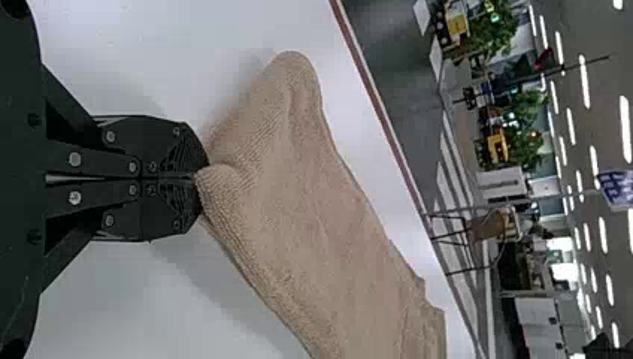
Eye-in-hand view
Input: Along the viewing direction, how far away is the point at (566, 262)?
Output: Somewhere near 812 cm.
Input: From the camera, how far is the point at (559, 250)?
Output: Roughly 824 cm.
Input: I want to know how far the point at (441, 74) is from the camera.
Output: That's 700 cm.
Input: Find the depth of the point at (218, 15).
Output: I'd say 26 cm.
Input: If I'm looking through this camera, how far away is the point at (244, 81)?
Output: Roughly 27 cm from the viewpoint.
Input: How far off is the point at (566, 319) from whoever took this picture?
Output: The camera is 755 cm from the point at (566, 319).
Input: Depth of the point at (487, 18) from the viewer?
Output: Roughly 797 cm from the viewpoint.
